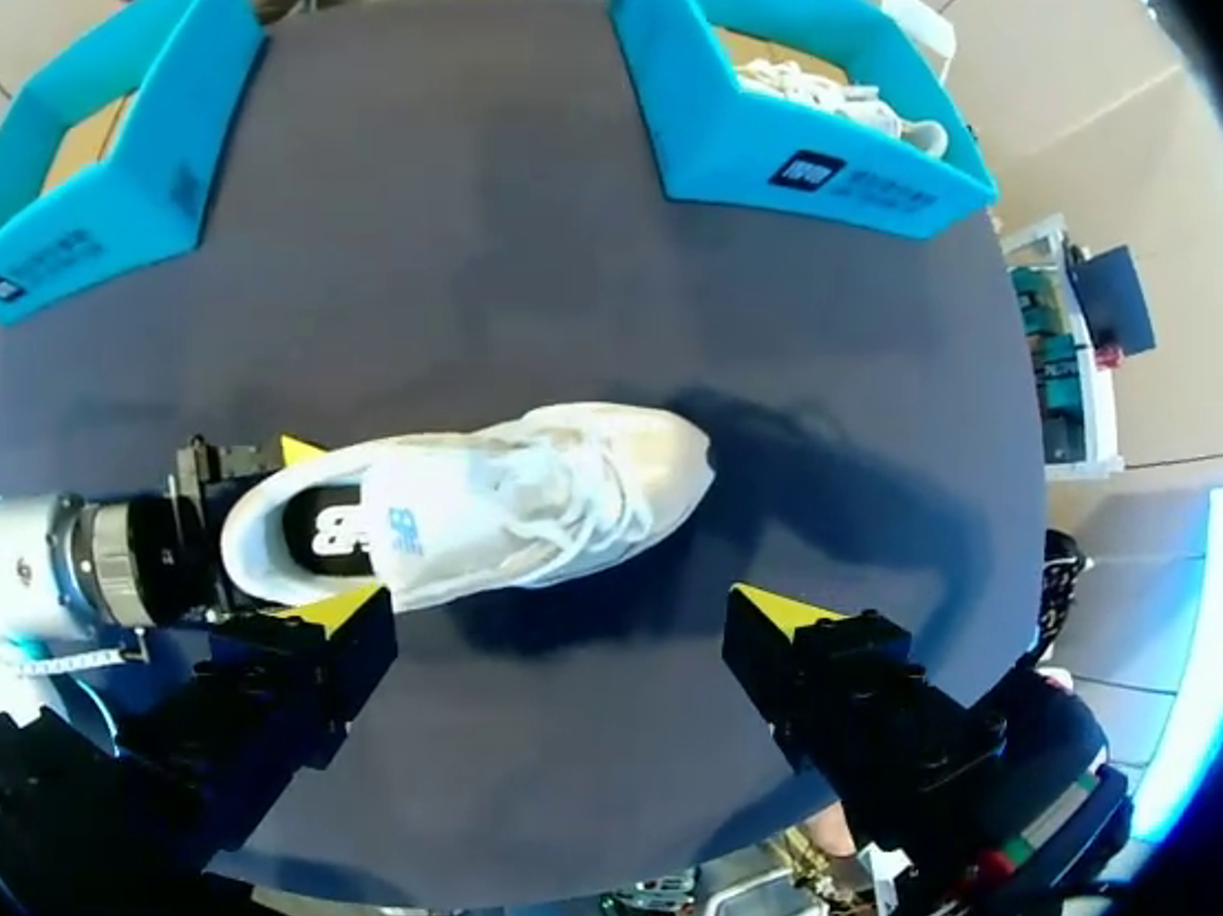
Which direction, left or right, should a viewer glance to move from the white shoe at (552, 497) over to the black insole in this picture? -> Left
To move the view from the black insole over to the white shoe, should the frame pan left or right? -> Right
